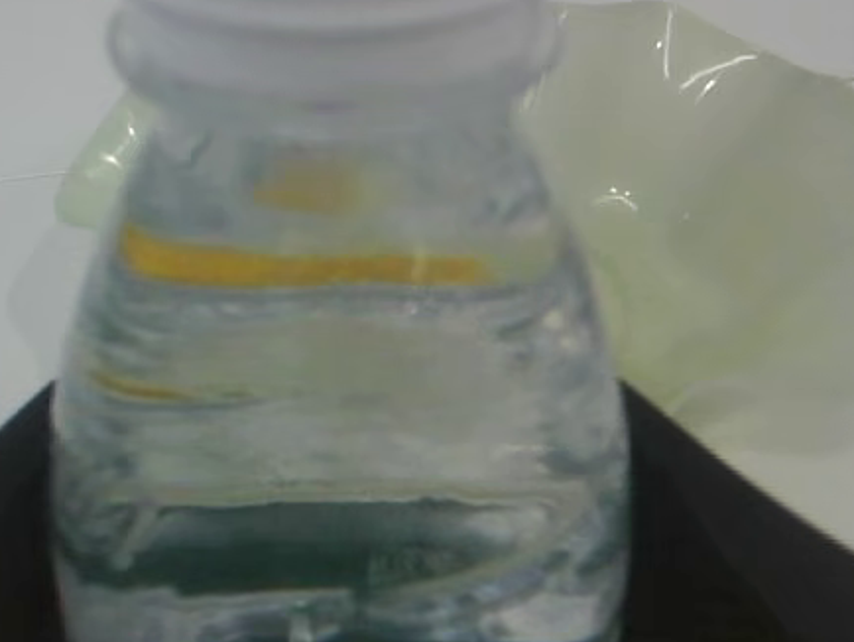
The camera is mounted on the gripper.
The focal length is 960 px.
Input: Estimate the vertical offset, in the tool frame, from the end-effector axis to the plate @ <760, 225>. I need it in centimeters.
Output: The gripper should go 3.4 centimeters down.
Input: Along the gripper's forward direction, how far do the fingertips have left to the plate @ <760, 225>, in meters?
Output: Approximately 0.149 meters.
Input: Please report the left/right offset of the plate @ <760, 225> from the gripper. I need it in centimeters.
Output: 12.0 centimeters right, more or less.
